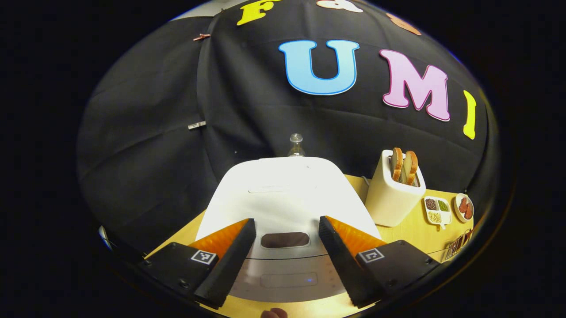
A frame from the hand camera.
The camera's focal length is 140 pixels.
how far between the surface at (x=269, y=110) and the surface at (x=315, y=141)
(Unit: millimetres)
248 millimetres

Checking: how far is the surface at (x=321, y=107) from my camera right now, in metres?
0.499 metres

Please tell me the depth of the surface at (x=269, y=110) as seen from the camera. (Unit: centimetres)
57.9 centimetres

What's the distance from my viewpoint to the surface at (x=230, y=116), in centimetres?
67.2 centimetres

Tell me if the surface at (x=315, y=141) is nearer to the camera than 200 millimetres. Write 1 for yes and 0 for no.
0

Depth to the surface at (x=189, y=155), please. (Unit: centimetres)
68.5 centimetres

